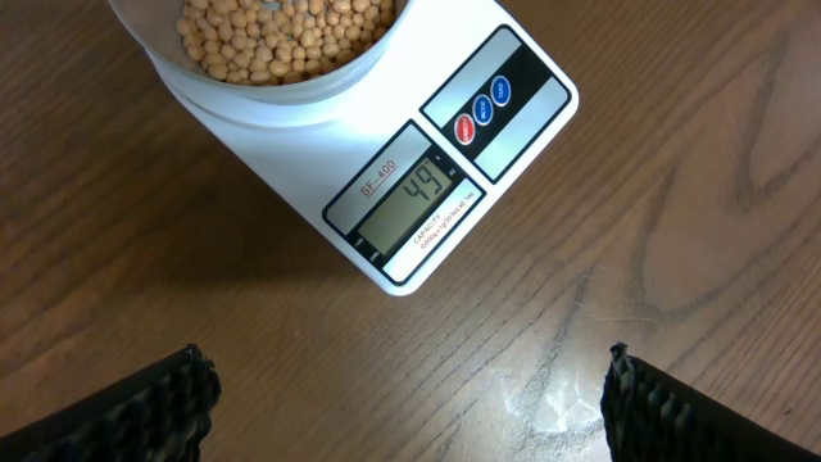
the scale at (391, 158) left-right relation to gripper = left
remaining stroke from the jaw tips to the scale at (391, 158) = 5.3 inches
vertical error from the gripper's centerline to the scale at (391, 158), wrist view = 0.5 inches up
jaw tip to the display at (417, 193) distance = 5.1 inches
